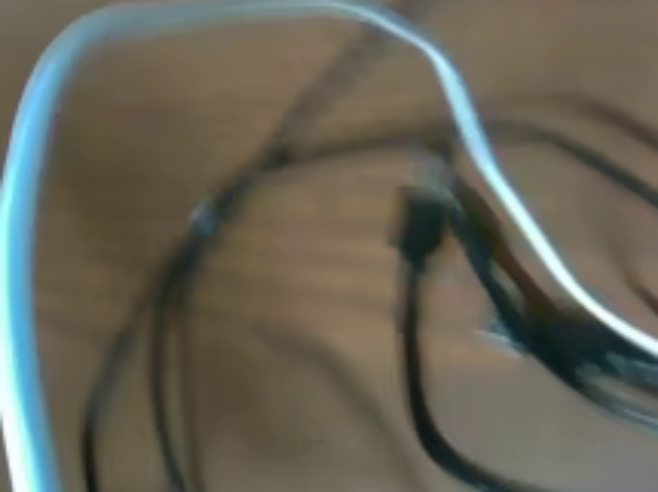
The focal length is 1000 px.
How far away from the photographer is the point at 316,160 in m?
0.377

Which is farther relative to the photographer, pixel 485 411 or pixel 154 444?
pixel 154 444

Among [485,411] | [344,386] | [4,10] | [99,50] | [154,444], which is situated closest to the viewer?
[485,411]

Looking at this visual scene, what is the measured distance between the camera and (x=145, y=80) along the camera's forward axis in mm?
419

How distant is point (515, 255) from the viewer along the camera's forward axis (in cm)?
34.0

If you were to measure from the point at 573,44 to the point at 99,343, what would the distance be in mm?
210

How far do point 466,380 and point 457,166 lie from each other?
0.071 meters

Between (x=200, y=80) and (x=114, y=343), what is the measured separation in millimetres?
114

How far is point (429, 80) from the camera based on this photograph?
362 millimetres

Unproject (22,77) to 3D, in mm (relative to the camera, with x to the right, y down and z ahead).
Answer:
(-143, -80, 455)

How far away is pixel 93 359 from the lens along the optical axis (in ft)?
1.349

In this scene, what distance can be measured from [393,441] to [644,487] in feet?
0.249

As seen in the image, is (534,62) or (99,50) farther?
(99,50)

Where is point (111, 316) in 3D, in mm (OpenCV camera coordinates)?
(-91, 29, 410)

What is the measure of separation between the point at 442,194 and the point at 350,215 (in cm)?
3.4

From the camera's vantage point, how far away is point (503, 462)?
1.088ft

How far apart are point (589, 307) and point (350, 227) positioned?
8.4cm

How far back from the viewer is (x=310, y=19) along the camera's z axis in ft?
1.272

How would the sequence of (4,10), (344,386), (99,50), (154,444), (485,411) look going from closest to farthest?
(485,411), (344,386), (154,444), (99,50), (4,10)

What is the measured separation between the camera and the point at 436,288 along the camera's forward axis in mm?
350

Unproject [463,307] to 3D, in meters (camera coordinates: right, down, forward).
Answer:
(0.041, 0.020, 0.345)

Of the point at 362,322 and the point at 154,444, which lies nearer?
the point at 362,322

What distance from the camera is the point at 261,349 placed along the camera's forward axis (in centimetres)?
37.6
